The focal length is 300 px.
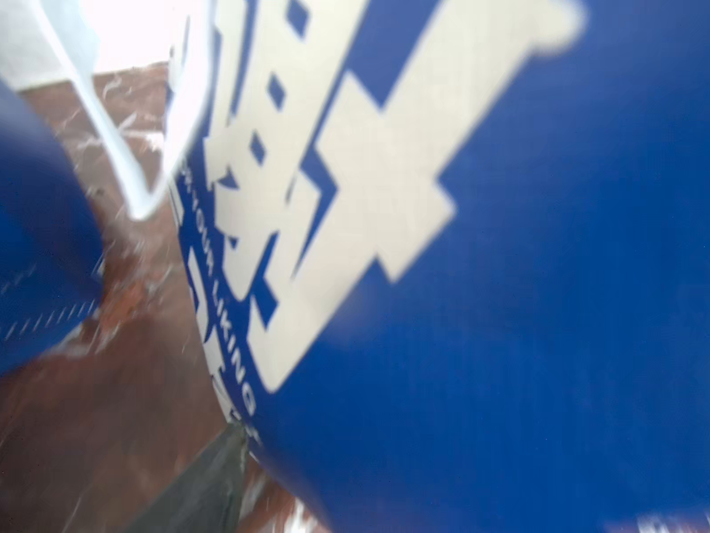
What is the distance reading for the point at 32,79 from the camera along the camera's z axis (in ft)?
0.925

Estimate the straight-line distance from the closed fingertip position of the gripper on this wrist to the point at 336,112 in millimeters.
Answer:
87

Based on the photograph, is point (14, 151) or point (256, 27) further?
point (14, 151)

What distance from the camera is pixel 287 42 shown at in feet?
0.198

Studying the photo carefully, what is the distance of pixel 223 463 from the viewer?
0.081 meters

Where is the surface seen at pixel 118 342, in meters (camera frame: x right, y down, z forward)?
(-0.135, 0.040, 0.173)

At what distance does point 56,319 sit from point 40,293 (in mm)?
23

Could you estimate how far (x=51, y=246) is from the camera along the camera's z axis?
0.456 ft

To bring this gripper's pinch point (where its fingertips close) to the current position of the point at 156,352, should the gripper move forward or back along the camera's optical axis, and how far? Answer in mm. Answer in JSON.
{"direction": "forward", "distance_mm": 79}

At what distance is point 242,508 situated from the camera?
5.81 inches

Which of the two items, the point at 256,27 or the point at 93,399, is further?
the point at 93,399

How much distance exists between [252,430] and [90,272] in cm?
14.0

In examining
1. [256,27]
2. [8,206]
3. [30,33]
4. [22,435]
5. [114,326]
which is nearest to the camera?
[256,27]

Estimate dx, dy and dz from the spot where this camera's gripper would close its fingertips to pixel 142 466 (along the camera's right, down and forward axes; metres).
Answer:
(-0.106, 0.041, 0.053)

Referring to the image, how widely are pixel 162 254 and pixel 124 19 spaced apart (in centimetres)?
26.2

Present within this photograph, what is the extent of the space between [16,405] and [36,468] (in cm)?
3.2

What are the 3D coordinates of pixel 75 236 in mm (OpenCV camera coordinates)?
(-144, -14, 157)

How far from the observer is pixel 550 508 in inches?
2.12

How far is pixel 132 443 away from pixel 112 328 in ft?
0.204

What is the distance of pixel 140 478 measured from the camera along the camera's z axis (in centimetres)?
14.6

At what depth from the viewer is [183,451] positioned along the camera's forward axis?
0.506 ft

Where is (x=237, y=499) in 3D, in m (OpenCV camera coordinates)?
(-0.035, 0.064, 0.089)

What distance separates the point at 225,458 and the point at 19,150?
0.497ft

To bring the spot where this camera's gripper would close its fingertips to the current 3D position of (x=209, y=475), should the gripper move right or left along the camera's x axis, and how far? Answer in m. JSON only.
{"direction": "left", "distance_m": 0.038}

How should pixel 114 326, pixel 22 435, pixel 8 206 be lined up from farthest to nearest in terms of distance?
pixel 114 326
pixel 22 435
pixel 8 206

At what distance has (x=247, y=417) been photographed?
10.7 cm
